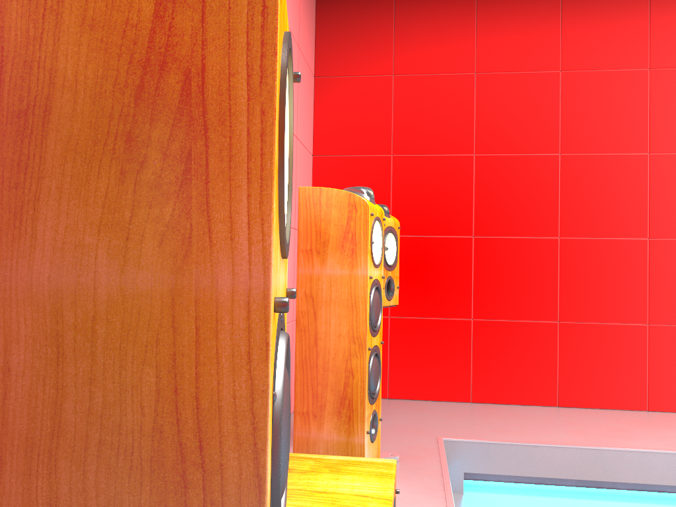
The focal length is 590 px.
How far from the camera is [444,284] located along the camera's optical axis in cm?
356

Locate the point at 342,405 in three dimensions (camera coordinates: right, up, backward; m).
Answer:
(0.01, -0.46, -1.76)

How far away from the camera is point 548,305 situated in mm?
3475

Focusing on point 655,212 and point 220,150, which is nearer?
point 220,150

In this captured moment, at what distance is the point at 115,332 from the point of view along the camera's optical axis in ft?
1.06

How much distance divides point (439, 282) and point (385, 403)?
0.79 metres

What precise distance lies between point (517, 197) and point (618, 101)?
808 millimetres

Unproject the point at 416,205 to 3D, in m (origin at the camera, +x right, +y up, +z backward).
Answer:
(0.48, 0.29, -3.59)

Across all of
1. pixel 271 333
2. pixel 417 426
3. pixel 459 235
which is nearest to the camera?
pixel 271 333

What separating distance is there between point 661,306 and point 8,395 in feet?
12.2

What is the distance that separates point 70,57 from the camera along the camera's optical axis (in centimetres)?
33

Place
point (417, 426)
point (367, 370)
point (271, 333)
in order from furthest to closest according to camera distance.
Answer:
1. point (417, 426)
2. point (367, 370)
3. point (271, 333)

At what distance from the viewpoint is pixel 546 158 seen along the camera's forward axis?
3.50 m

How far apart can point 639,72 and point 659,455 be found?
217 cm

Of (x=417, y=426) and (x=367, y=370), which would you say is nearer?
(x=367, y=370)

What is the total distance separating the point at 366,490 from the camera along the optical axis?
1129 mm

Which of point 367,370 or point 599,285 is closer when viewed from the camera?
point 367,370

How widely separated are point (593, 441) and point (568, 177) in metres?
1.53

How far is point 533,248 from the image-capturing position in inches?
138

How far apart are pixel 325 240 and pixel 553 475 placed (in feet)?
5.64

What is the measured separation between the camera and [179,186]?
1.08 ft

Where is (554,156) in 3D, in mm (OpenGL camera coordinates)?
(1295, 578, -3496)

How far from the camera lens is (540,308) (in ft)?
11.4
